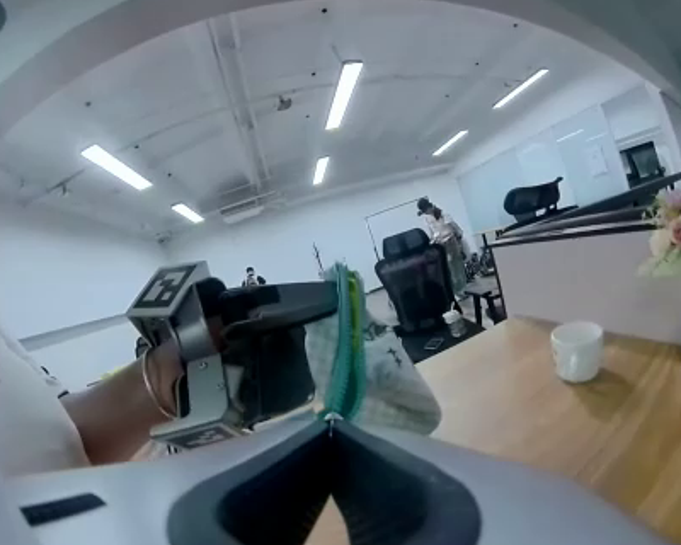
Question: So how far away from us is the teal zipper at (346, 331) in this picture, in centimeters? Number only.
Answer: 17.8

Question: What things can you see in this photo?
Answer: There are grippers, a pouch with a teal zipper, a white cup on a wooden table, office chairs, flowers, people and ceiling lights.

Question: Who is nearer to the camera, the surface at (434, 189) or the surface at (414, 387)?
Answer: surface at (414, 387)

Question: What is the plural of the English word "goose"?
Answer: Geese

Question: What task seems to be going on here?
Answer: Handling a zippered pouch with grippers

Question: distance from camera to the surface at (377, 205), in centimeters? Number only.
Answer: 549.7

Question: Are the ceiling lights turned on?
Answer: Yes, the ceiling lights are on.

